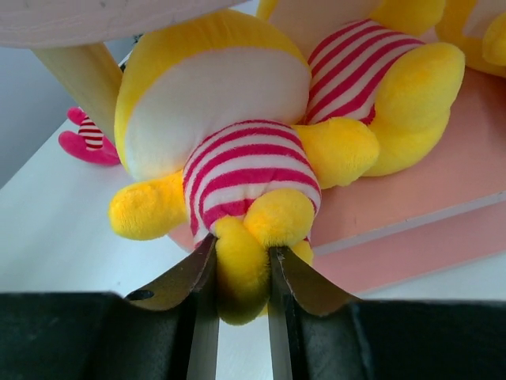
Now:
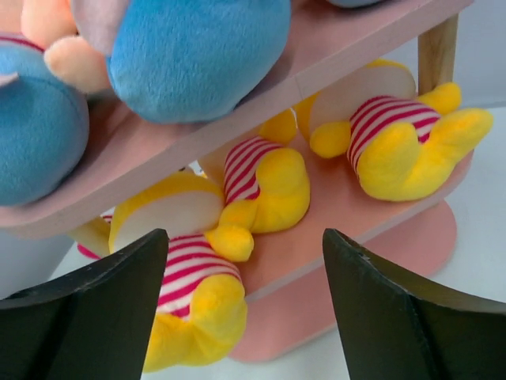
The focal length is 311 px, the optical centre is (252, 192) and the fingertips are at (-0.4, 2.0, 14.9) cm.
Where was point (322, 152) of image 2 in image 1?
[503, 58]
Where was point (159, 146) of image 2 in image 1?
out of view
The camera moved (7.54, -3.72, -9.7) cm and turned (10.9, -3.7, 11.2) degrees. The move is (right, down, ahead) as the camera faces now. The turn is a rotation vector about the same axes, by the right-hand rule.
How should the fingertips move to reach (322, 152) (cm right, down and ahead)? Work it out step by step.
Same point in image 1: (503, 58)
Lens distortion: small
Corrected for the turn = (503, 58) rotated by (-10.9, 3.7, -11.2) degrees = (492, 73)
Disparity in x = 492 - 322 = 170 px
Pixels from centre = 492 - 252 = 240 px
Depth = (focal length * move right - pixels from centre * move ahead) / disparity = (311 * 7.54 - 240 * (-9.7)) / 170 = (2344.94 - (-2328)) / 170 = 4672.94 / 170 = 27.5 cm
Right of the camera = (x - centre x) * depth / focal length = (322 - 252) * 27.5 / 311 = 6.2 cm
Down from the camera = (y - centre y) * depth / focal length = (152 - 192) * 27.5 / 311 = -3.5 cm
Offset = (right, down, depth) - fingertips = (6.2, -3.5, 27.5) - (-0.4, 2.0, 14.9) = (6.6, -5.5, 12.6) cm
Between the fingers? no
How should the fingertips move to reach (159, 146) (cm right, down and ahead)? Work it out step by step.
Same point in image 1: out of view, so can't triangulate
Depth ~ 16.6 cm
Right of the camera = (x - centre x) * depth / focal length = (159 - 252) * 16.6 / 311 = -5.0 cm
Down from the camera = (y - centre y) * depth / focal length = (146 - 192) * 16.6 / 311 = -2.5 cm
Offset = (right, down, depth) - fingertips = (-5.0, -2.5, 16.6) - (-0.4, 2.0, 14.9) = (-4.6, -4.5, 1.7) cm
Between the fingers? no
